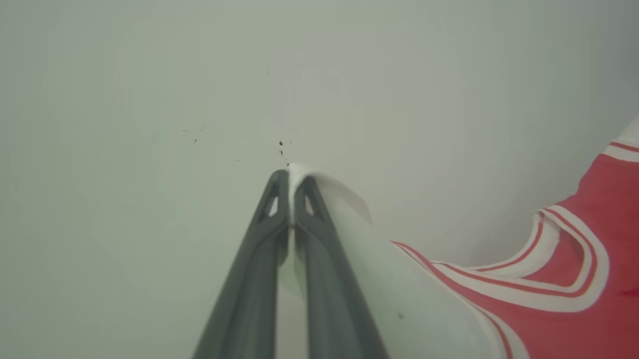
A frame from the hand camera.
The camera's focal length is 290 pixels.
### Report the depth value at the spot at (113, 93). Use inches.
12.7 in.

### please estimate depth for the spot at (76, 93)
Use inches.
12.2 in.

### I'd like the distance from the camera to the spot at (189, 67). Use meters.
0.349 m.

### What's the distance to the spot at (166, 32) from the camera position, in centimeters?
33.5 cm.

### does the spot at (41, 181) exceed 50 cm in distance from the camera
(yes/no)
No.

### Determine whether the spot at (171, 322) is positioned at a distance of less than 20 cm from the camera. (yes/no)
No.

